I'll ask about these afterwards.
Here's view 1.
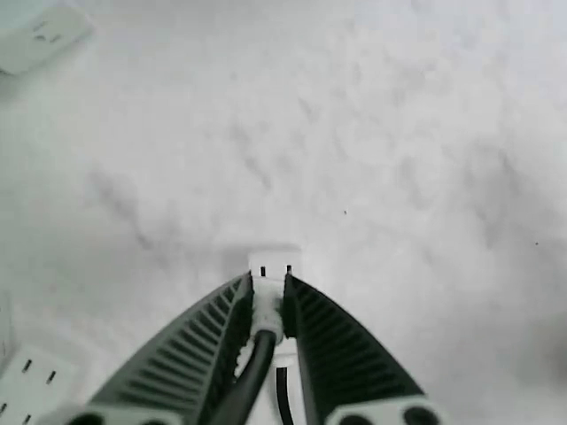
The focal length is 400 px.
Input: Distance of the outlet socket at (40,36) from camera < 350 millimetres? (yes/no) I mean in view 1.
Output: Yes.
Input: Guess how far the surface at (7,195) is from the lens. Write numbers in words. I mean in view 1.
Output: Two hundred eight millimetres.
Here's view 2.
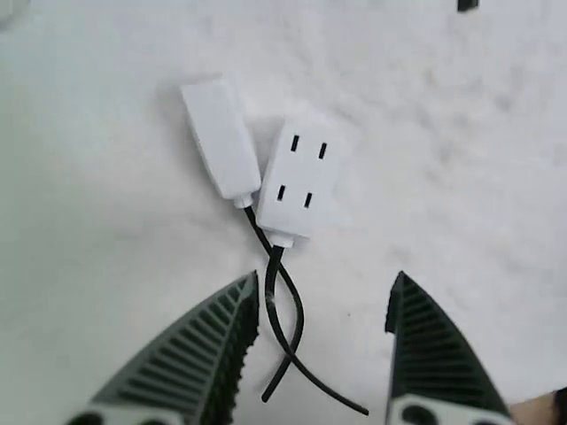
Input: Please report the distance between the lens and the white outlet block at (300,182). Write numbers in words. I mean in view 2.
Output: One hundred eighty-two millimetres.
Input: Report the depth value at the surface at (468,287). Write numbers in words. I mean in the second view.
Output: Two hundred six millimetres.
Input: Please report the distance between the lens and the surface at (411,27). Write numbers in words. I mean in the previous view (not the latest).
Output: Two hundred six millimetres.
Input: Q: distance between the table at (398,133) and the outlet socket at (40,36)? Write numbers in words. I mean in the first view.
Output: One hundred seventy-seven millimetres.
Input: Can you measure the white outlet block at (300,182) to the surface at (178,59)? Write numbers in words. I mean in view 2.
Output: Seventy-nine millimetres.
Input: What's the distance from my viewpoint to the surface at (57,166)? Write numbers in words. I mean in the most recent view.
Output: Two hundred two millimetres.
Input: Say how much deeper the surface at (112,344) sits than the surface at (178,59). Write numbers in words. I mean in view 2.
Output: Forty-seven millimetres.
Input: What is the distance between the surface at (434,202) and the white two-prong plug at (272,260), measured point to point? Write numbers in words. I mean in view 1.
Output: Eighty-eight millimetres.
